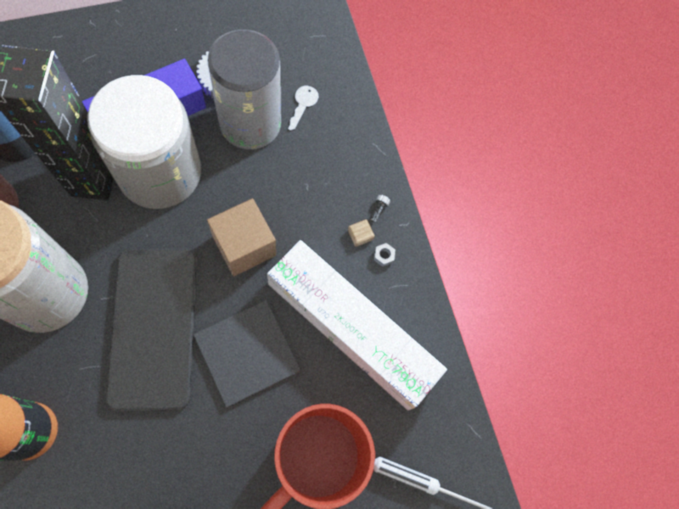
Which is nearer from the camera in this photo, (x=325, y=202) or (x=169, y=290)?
(x=169, y=290)

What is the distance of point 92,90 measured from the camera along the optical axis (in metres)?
0.69

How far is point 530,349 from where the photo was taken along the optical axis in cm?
139.5

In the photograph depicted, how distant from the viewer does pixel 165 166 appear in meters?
0.57

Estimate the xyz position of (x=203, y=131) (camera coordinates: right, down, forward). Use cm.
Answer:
(-14.8, -13.3, 68.6)

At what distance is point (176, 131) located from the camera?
555mm

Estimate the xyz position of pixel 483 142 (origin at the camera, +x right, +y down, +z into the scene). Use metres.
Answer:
(0.351, -0.274, 1.544)

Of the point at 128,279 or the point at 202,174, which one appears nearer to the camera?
the point at 128,279

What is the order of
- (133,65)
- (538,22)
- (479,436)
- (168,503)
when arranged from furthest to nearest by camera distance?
1. (538,22)
2. (133,65)
3. (479,436)
4. (168,503)

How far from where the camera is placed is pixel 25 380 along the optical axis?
1.946 ft

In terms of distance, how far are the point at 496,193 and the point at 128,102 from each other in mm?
1100

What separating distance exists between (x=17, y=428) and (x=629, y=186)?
56.97 inches

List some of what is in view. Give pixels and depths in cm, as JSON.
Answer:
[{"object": "key", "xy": [304, 103], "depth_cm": 70.3}, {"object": "nut", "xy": [387, 249], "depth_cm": 65.5}]

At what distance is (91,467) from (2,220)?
9.44 inches

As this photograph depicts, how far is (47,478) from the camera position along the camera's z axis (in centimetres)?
56.9

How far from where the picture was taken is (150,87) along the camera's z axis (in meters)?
0.56

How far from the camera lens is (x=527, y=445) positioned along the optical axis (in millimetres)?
1330

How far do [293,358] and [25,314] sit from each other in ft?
0.78
